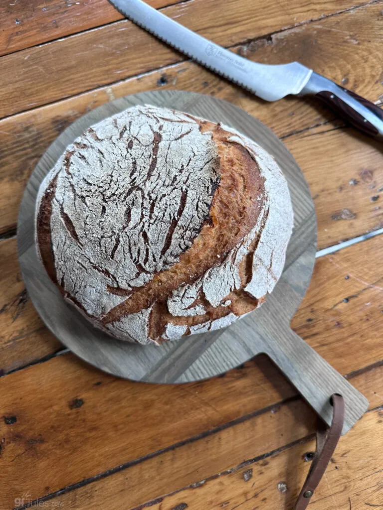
What's the z-distance of the round sourdough loaf at (162, 224) from the camera? A rough figure will do. -> approx. 39 centimeters
Say how far the round sourdough loaf at (162, 224) is from point (5, 372). A rough figure will do. -> approx. 26 centimeters
What's the depth to point (5, 372)? A rough figure will do. -> approx. 50 centimeters
Give an estimate of the distance between point (38, 291) and point (116, 166). A rough figure will do. -> approx. 17 centimeters
Of point (38, 291) and point (126, 245), which sits deeper in the scene? -> point (38, 291)
How far from the camera would you say point (116, 166) is? A rough figure will do. -> approx. 40 centimeters
